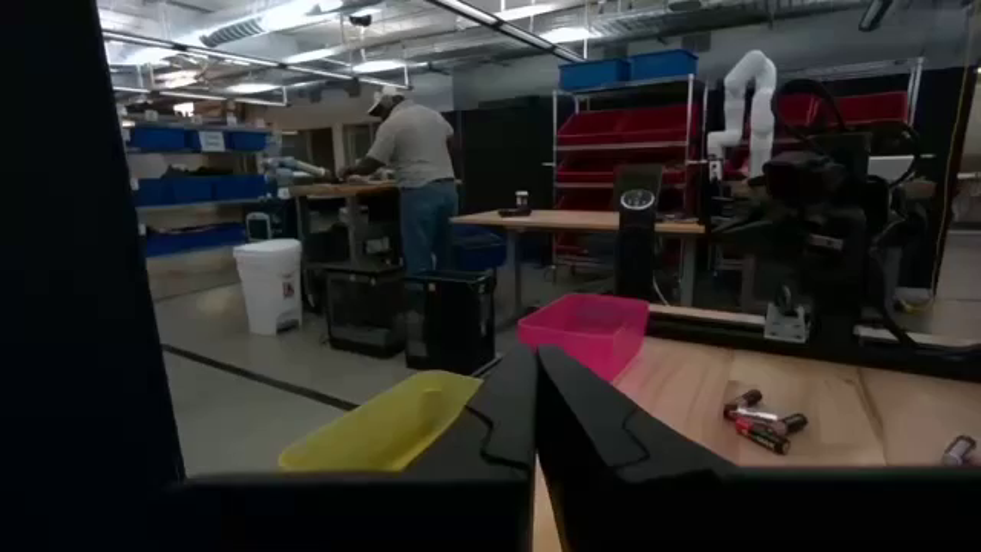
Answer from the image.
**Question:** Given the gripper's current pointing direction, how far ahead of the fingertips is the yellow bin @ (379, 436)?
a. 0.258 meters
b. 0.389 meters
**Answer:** a

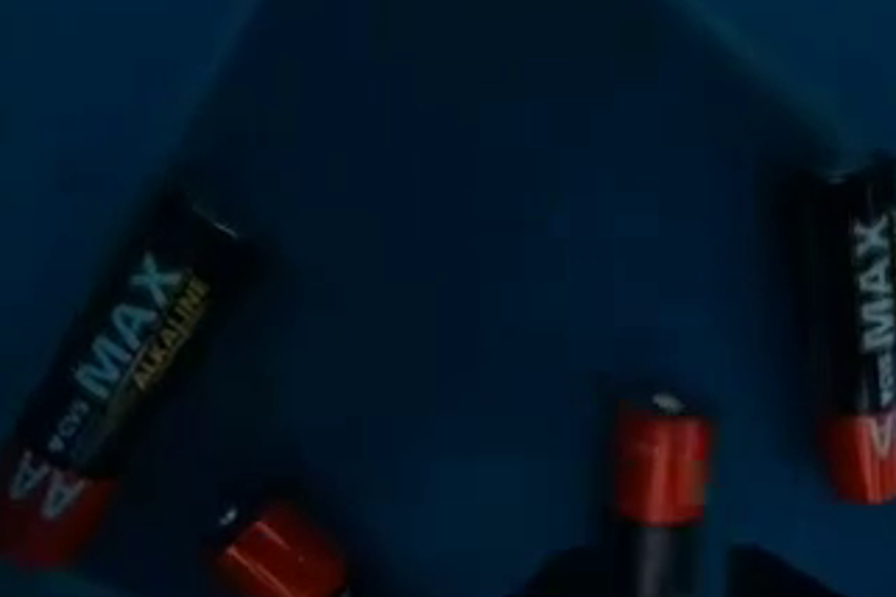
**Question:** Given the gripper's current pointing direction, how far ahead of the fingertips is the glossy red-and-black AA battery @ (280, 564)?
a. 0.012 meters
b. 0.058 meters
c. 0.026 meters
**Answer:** a

